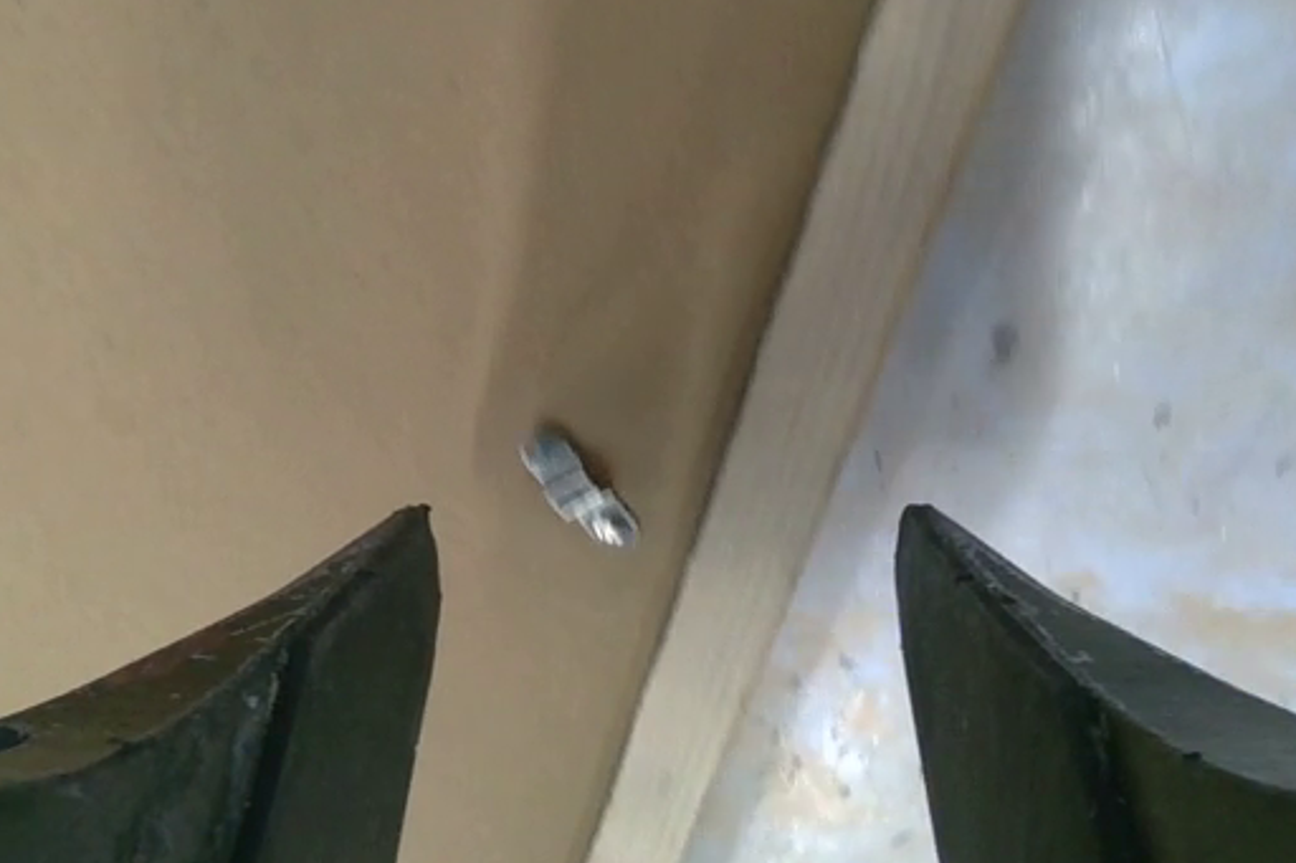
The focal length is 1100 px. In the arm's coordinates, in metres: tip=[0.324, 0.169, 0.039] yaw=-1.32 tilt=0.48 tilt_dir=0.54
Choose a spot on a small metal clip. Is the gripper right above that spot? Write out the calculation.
Small metal clip: at (588, 502)
Spot straight below the gripper: (688, 464)
Error right in the picture: about -0.015 m
Error up in the picture: about -0.006 m
Picture right, in the arm's axes = (cos(yaw), sin(yaw)) = (cos(-1.32), sin(-1.32)) = (0.248, -0.969)
Picture up, in the arm's axes = (-sin(yaw), cos(yaw)) = (0.969, 0.248)
Move = error right * picture right + error up * picture up = -0.015 * (0.248, -0.969) + (-0.006) * (0.969, 0.248) = (-0.010, 0.013) m
Goal = tip + move = (0.324, 0.169) + (-0.010, 0.013) = (0.314, 0.182) m
Length of the move = sqrt((-0.010)^2 + 0.013^2) = 0.016 m
Lined up (within 0.02 m)? 0.016 < 0.02, so yes
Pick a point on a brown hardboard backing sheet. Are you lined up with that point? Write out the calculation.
Brown hardboard backing sheet: at (229, 110)
Spot straight below the gripper: (688, 464)
Error right in the picture: about -0.064 m
Error up in the picture: about 0.053 m
Picture right, in the arm's axes = (cos(yaw), sin(yaw)) = (cos(-1.32), sin(-1.32)) = (0.248, -0.969)
Picture up, in the arm's axes = (-sin(yaw), cos(yaw)) = (0.969, 0.248)
Move = error right * picture right + error up * picture up = -0.064 * (0.248, -0.969) + 0.053 * (0.969, 0.248) = (0.035, 0.075) m
Goal = tip + move = (0.324, 0.169) + (0.035, 0.075) = (0.359, 0.244) m
Length of the move = sqrt(0.035^2 + 0.075^2) = 0.083 m
Lined up (within 0.02 m)? 0.083 >= 0.02, so no
